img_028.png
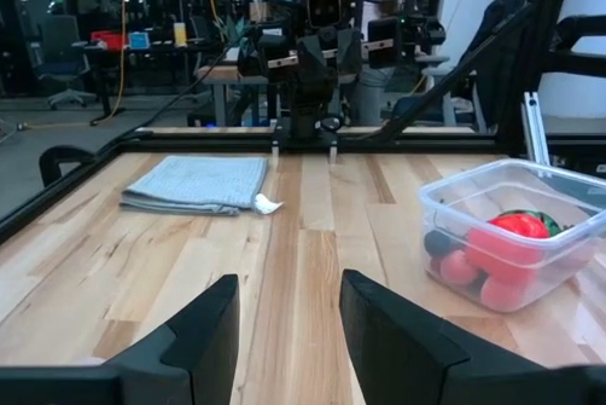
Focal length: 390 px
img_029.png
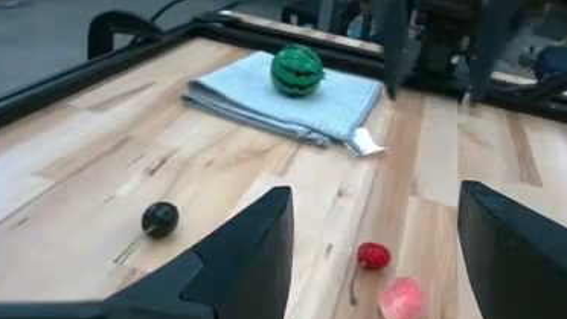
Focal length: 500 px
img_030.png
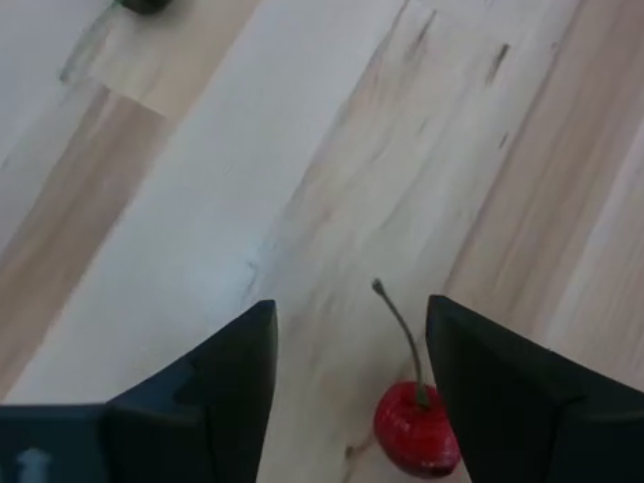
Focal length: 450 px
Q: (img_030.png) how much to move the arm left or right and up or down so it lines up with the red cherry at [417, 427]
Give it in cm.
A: Roughly 2 cm to the right and 3 cm down.
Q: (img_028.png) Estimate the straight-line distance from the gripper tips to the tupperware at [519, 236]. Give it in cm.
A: Looks like 26 cm.
